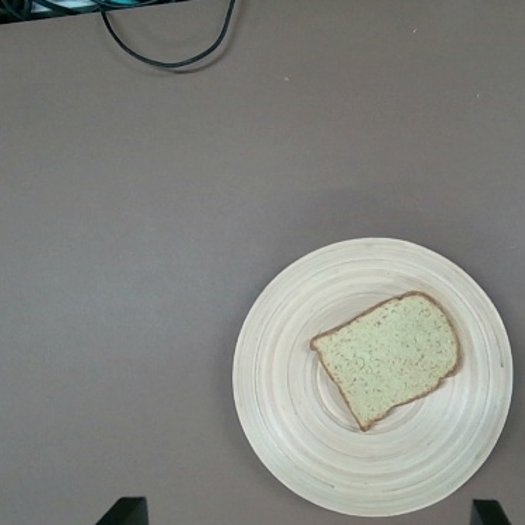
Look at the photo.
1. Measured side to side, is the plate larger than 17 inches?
no
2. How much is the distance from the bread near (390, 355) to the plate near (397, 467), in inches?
4.9 inches
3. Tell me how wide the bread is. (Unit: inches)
5.5 inches
